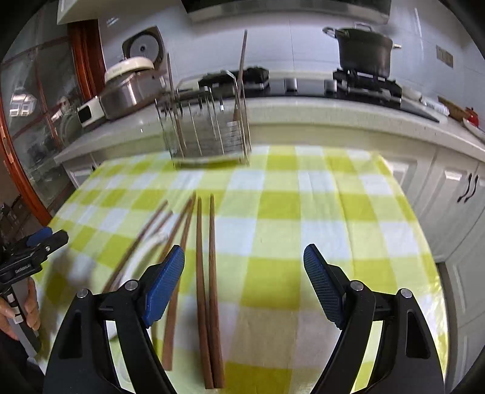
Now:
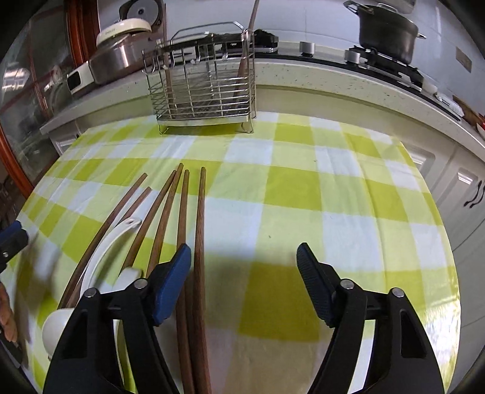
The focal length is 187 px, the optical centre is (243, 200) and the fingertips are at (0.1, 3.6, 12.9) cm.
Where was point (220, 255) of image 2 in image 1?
[225, 256]
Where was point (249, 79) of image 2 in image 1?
[242, 123]
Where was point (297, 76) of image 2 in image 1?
[281, 114]
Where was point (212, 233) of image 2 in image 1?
[220, 240]
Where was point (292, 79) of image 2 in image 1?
[277, 117]
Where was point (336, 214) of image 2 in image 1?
[312, 222]
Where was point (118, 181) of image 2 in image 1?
[144, 207]
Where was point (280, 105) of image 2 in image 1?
[271, 137]
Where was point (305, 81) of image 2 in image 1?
[289, 117]
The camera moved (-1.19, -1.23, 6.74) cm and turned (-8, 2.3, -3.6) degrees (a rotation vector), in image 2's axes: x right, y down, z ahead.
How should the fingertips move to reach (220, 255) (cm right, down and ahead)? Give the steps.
In image 1: (225, 256)
Lens distortion: small
With the camera's turn undone = (225, 256) rotated by (8, -2.3, 3.6) degrees = (215, 227)
Parallax in y = 227 − 255 = -28 px
Pixels from centre = 227 − 200 = 27 px
Depth = (focal length × move down − pixels from centre × move ahead) / parallax = (187 × (-1.23) − 27 × 6.74) / (-28) = (-230.01 − 181.98) / (-28) = -411.99 / (-28) = 14.7 cm
Right of the camera ≈ -1.9 cm
Down from the camera ≈ 4.5 cm
Offset = (right, down, depth) − fingertips = (-1.9, 4.5, 14.7) − (0.1, 3.6, 12.9) = (-2.0, 0.9, 1.8) cm
Between the fingers? maybe
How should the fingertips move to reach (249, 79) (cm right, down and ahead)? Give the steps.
In image 1: (242, 123)
Lens distortion: too large to triangulate
Estimated depth ≈ 21.0 cm
Right of the camera ≈ 0.7 cm
Down from the camera ≈ -15.9 cm
Offset = (right, down, depth) − fingertips = (0.7, -15.9, 21.0) − (0.1, 3.6, 12.9) = (0.6, -19.5, 8.1) cm
Between the fingers? no
